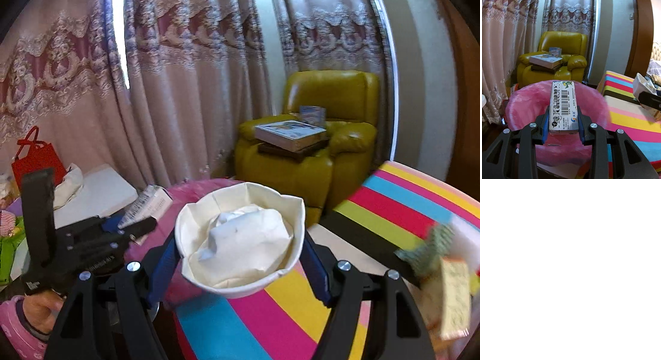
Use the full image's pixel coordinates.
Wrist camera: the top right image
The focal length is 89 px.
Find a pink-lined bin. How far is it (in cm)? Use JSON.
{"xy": [528, 101], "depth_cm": 24.8}
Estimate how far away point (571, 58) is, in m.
1.060
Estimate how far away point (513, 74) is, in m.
1.157
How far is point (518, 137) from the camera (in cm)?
6.2
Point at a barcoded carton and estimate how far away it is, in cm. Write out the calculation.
Location: (563, 105)
Opposite edges: (549, 107), (576, 107)
Size in the image = 576 - 549 = 27 px
True size ≈ 3.4 cm
Depth = focal length × true size / size in the image = 89 × 3.4 / 27 = 11.2 cm
